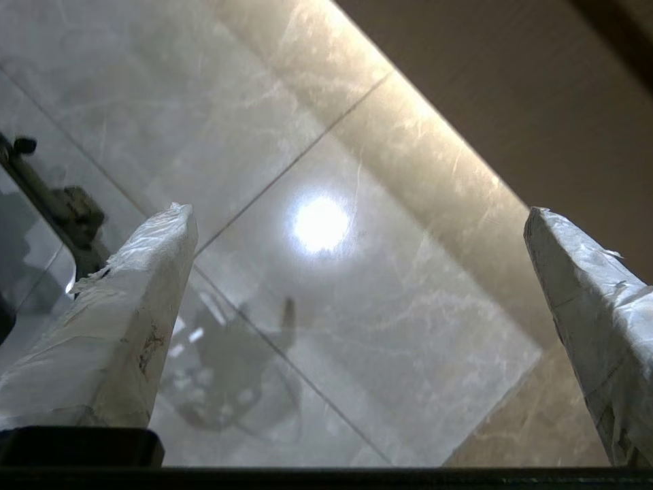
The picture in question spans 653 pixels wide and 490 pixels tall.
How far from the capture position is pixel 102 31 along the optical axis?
763mm

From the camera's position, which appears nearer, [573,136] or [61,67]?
[573,136]

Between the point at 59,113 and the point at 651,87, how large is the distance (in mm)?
828

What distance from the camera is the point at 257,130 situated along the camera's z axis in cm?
78.3

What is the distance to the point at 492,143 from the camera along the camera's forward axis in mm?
549

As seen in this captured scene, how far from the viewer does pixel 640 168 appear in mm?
392

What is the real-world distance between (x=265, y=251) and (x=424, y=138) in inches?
14.06

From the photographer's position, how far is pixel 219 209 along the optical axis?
2.530 ft

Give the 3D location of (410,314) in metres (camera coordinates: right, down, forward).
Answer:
(0.151, 0.127, 0.797)

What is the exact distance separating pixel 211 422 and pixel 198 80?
1.969 feet

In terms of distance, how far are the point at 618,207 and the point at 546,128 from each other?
11.1cm

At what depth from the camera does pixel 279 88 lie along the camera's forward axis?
31.12 inches

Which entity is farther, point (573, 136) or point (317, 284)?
point (317, 284)

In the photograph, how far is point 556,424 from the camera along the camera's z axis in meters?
0.65

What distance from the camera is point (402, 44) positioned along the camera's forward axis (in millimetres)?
539

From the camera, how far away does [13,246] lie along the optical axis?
0.51m

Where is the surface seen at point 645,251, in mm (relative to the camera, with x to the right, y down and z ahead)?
(345, 7, 472)

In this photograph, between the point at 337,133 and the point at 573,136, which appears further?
the point at 337,133

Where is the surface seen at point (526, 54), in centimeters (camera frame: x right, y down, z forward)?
(18.1, -17.3, 39.7)

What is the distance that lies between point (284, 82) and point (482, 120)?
399mm

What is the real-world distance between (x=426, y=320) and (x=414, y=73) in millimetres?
435
